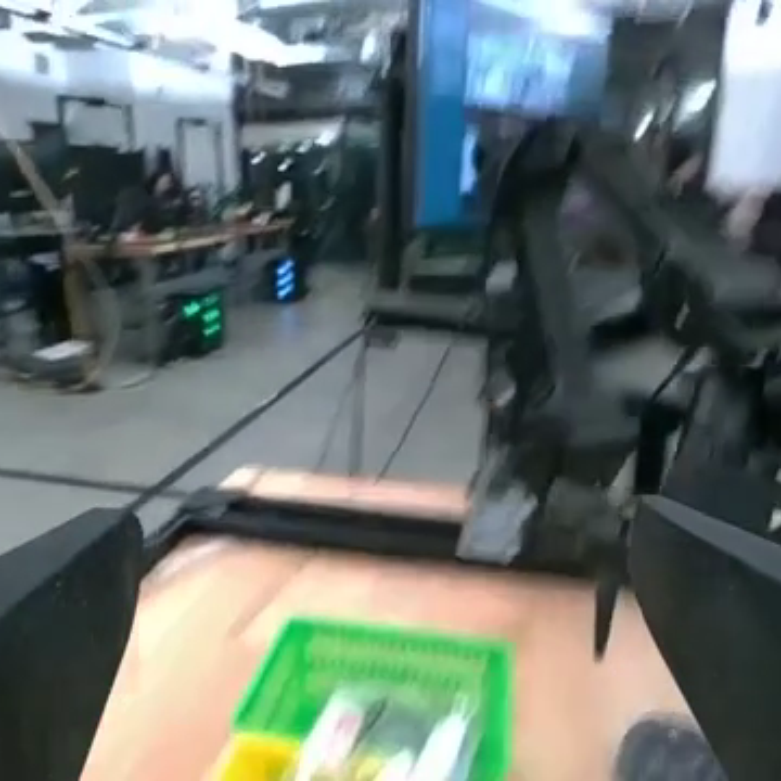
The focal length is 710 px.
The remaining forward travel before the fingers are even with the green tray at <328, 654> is 30 centimetres.
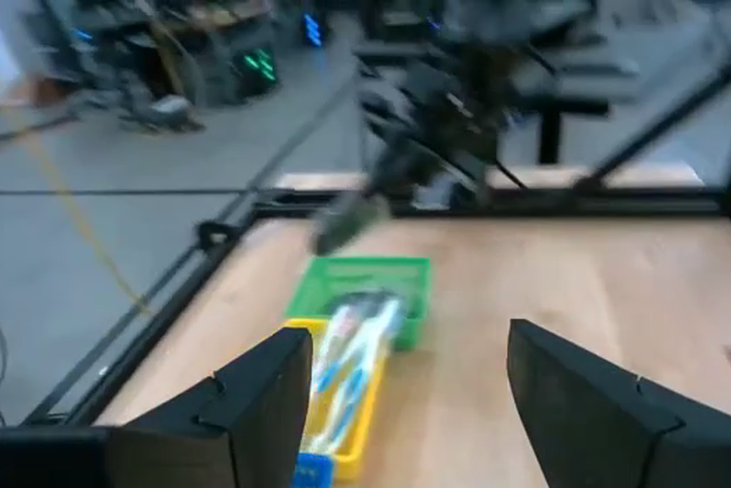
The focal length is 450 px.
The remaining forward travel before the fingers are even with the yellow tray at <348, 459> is 18 centimetres.
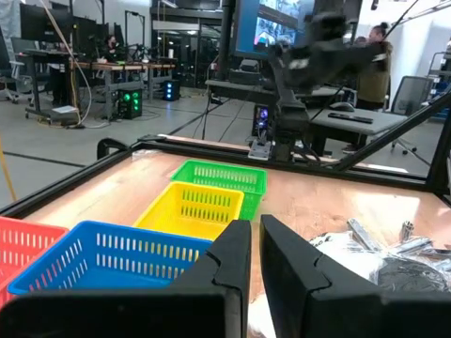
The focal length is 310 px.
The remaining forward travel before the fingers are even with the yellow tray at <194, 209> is 33 centimetres.
